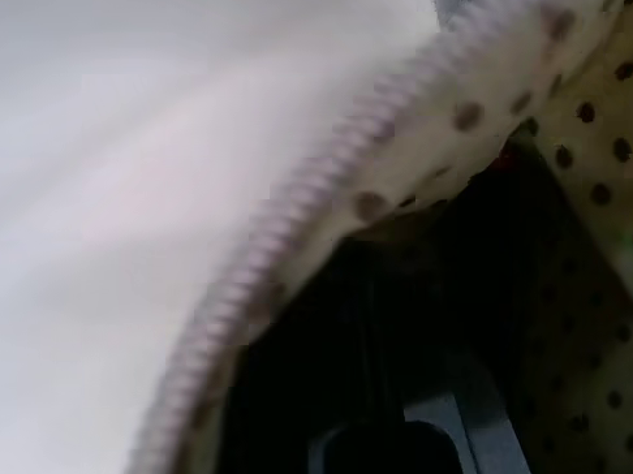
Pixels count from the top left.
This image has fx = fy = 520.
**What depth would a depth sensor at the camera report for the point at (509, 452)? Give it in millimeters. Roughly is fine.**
55 mm

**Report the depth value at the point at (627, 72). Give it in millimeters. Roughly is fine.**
65 mm

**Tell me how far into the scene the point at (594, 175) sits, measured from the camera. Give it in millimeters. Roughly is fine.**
72 mm

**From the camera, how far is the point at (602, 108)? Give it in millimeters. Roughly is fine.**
69 mm

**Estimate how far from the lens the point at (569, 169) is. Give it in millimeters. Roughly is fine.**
76 mm

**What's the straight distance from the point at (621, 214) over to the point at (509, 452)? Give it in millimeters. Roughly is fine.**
37 mm

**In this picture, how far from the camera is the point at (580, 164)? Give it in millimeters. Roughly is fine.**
74 mm

